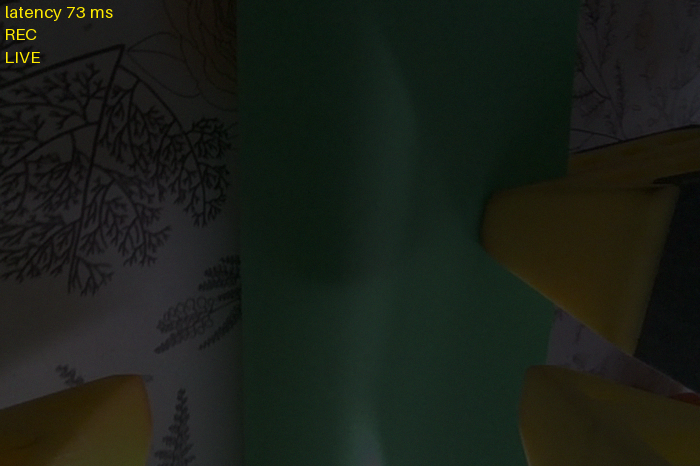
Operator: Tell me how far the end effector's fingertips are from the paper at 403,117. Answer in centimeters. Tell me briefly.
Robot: 5.6 centimetres, roughly.
